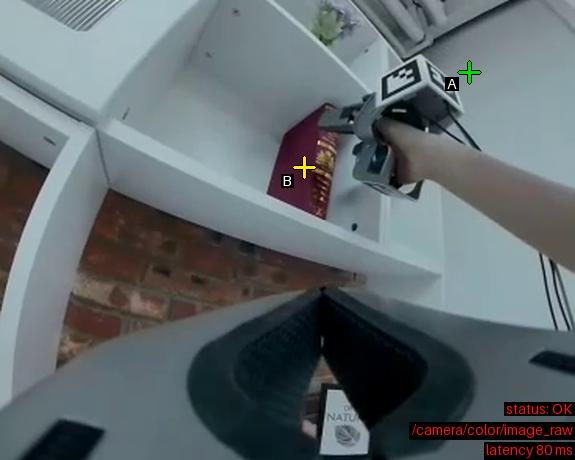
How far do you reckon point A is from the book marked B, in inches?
Approximately 45.6 inches.
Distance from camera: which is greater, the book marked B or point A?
Point A.
